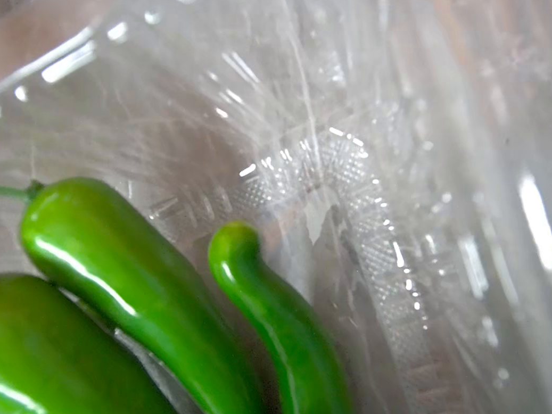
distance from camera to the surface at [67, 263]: 0.081 m.
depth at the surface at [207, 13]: 0.114 m.
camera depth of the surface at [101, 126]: 0.127 m.
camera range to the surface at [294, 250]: 0.101 m.
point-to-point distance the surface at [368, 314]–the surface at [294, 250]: 0.026 m.
